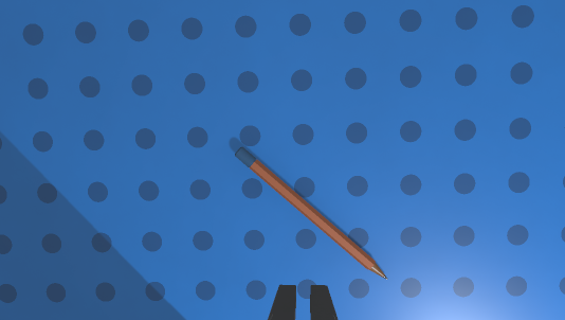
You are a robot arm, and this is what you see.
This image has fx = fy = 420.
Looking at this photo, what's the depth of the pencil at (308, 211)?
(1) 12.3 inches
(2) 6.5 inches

(1) 12.3 inches

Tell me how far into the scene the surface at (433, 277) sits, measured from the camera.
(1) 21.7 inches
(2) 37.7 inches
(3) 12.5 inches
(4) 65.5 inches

(3) 12.5 inches

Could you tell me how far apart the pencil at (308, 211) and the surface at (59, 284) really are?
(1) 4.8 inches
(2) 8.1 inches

(2) 8.1 inches

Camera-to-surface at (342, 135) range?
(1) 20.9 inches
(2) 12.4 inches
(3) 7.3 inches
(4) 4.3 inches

(2) 12.4 inches

